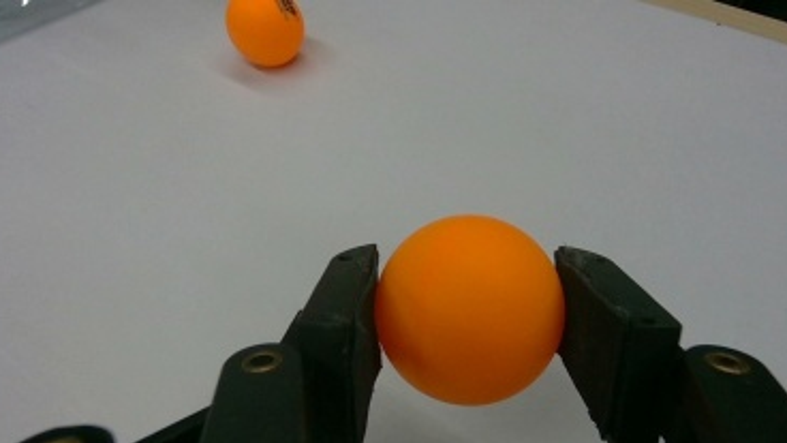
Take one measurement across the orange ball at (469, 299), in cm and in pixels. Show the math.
Actual span ≈ 3.5 cm
Edge pixels: (469, 217), (469, 403)
Span in the image = 403 - 217 = 186 px
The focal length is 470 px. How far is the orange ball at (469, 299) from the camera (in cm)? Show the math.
Distance = focal length * actual span / span in the image = 470 * 3.5 / 186 = 8.8 cm
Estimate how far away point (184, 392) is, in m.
0.151
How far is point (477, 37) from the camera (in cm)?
28.4
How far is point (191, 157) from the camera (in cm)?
21.5
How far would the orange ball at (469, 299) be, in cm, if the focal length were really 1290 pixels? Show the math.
Distance = focal length * actual span / span in the image = 1290 * 3.5 / 186 = 24.3 cm
